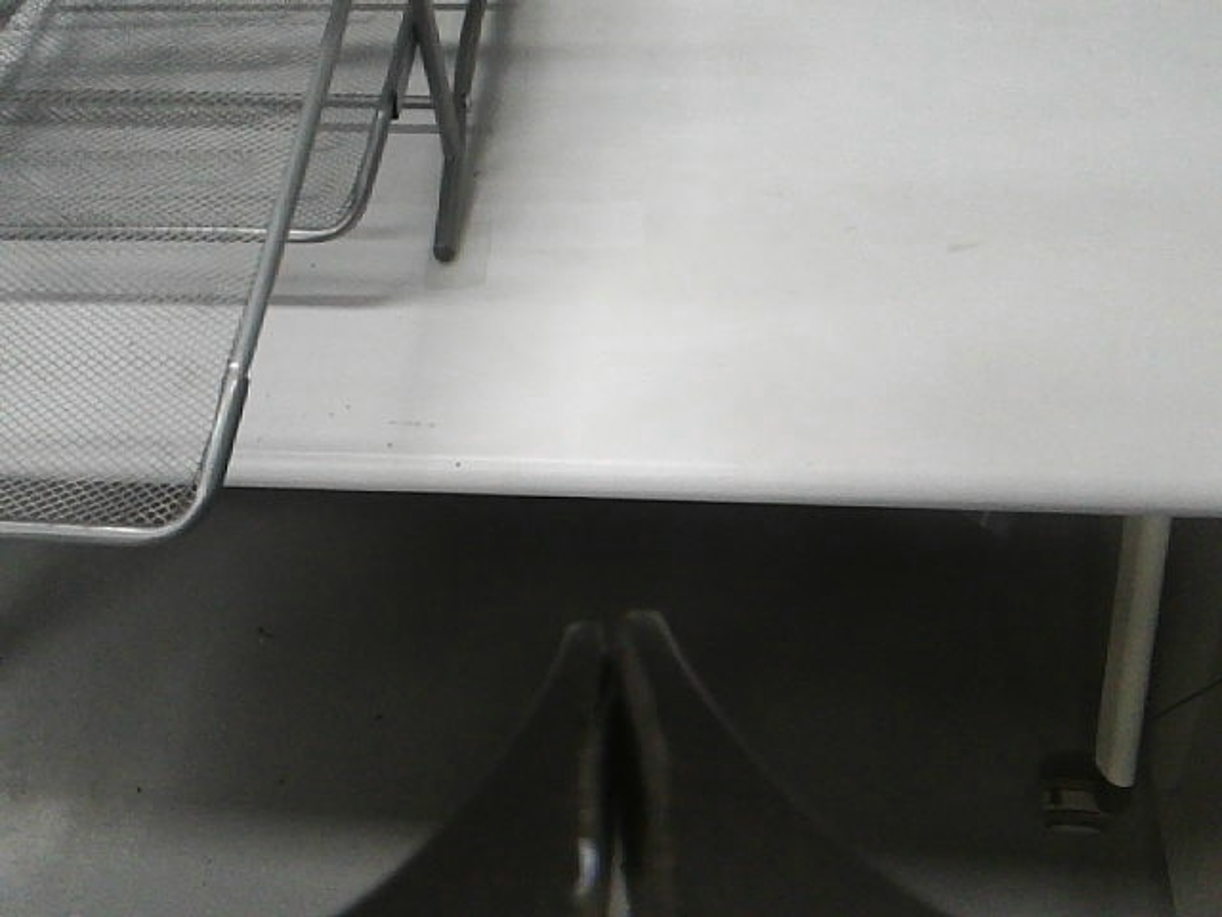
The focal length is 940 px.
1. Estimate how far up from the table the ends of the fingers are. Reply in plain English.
I'd estimate 0.232 m.
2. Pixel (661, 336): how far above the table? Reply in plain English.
Its height is 0.000 m.
